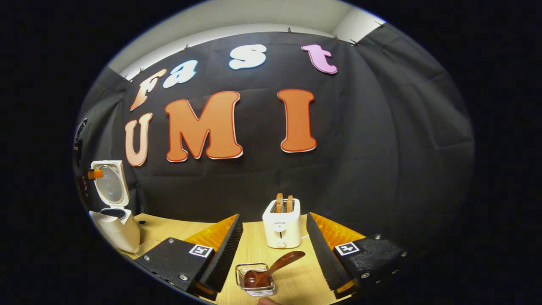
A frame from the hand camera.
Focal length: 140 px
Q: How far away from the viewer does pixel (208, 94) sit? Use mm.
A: Around 473 millimeters.
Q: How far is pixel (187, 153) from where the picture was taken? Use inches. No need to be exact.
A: 19 inches or so.
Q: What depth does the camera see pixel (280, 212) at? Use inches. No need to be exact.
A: Depth: 16 inches.
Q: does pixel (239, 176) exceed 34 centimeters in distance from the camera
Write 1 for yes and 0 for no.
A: 1
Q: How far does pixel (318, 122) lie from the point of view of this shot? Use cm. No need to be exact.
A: Approximately 54 centimeters.
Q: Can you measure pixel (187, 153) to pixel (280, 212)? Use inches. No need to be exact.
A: approx 17 inches
